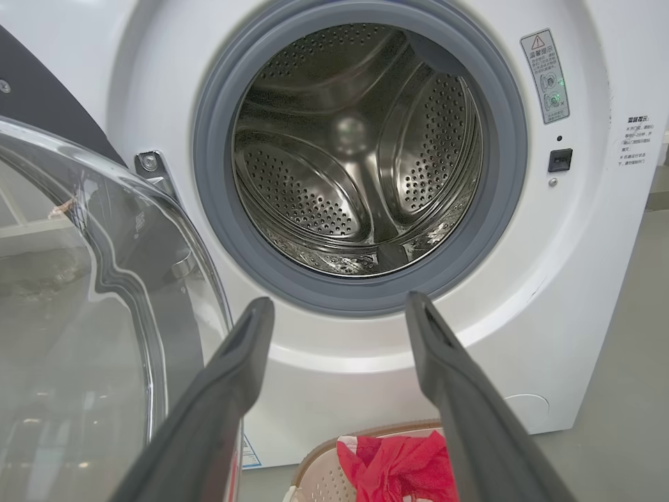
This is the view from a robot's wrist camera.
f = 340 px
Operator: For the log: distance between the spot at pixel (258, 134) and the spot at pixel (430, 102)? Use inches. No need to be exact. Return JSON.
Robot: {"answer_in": 12}
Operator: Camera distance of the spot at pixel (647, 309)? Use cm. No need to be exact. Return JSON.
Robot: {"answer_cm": 69}
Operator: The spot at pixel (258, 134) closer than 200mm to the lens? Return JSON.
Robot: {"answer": false}
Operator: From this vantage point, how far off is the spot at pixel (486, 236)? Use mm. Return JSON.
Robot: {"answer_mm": 348}
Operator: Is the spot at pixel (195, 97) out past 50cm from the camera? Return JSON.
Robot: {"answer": false}
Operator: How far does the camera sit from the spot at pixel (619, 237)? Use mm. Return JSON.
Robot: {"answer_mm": 329}
